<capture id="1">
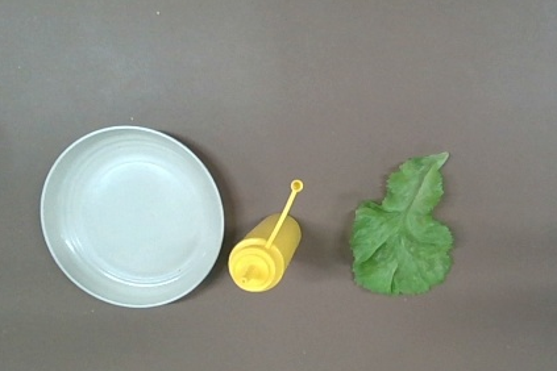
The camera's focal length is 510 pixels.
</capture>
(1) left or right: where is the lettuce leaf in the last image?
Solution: right
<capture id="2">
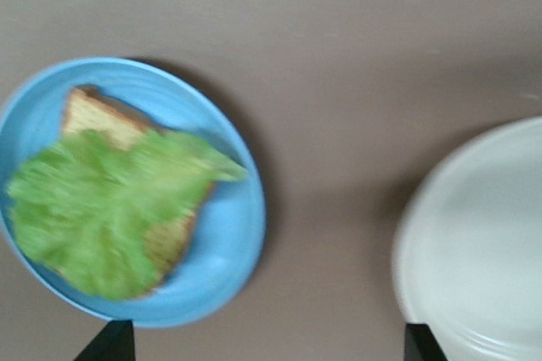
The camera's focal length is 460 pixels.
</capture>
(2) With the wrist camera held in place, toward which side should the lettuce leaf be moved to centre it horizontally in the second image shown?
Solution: right
